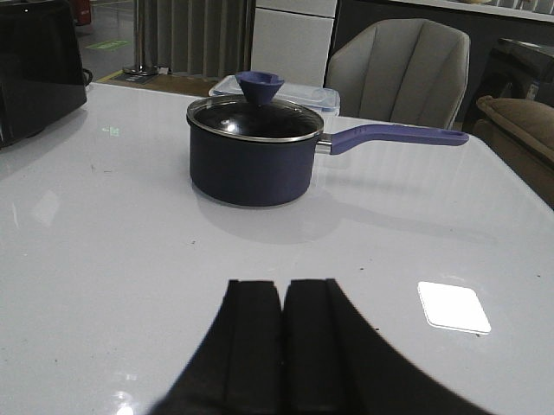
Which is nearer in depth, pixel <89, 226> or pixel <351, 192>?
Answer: Pixel <89, 226>
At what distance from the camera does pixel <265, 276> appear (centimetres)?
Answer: 40.8cm
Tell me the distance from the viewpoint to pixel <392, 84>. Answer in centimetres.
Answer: 165.5cm
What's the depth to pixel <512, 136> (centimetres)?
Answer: 149.7cm
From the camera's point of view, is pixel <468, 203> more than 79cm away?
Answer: Nope
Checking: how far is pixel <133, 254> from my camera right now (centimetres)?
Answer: 41.3cm
